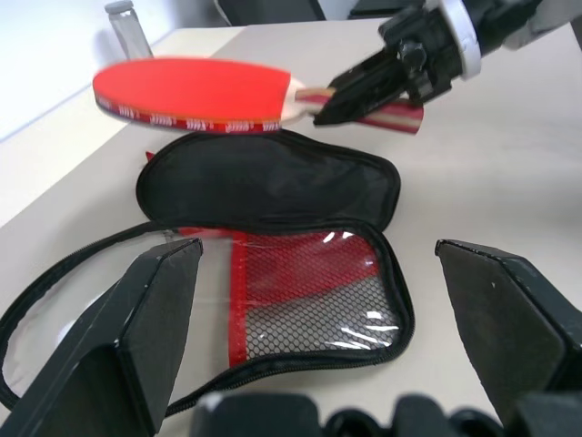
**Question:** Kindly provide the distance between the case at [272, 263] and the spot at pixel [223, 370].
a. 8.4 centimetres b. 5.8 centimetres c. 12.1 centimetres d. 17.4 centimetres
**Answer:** a

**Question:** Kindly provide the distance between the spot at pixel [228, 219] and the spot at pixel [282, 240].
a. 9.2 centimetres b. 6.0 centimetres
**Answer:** b

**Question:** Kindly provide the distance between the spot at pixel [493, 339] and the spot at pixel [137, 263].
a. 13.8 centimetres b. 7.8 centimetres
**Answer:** b

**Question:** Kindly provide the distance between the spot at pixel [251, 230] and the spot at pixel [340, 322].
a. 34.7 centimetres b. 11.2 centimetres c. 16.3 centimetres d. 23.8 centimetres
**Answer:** b

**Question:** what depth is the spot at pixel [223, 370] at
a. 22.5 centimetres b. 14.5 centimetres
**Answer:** a

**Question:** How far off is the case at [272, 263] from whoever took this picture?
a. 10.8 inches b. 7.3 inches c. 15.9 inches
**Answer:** a

